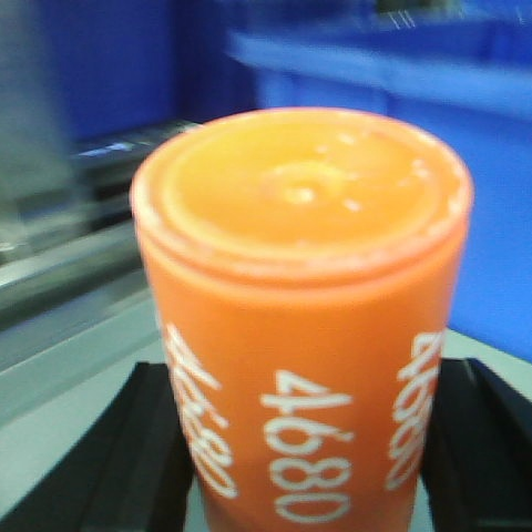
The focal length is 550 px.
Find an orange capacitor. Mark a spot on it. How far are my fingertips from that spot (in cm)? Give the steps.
Where the fingertips would meet: at (300, 384), depth ~ 12.0 cm
Orange capacitor: at (300, 278), depth ~ 6.1 cm
Forward = object depth - fingertip depth = 6.1 - 12.0 = -5.9 cm
Right of the fingertips ~ 0.0 cm
Down from the fingertips ~ -2.7 cm
Total distance = sqrt(forward**2 + right**2 + down**2) = sqrt((-5.9)**2 + 0.0**2 + (-2.7)**2) = 6.5 cm
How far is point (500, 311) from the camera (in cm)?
30.1
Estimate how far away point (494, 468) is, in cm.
9.3
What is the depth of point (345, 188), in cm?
7.5
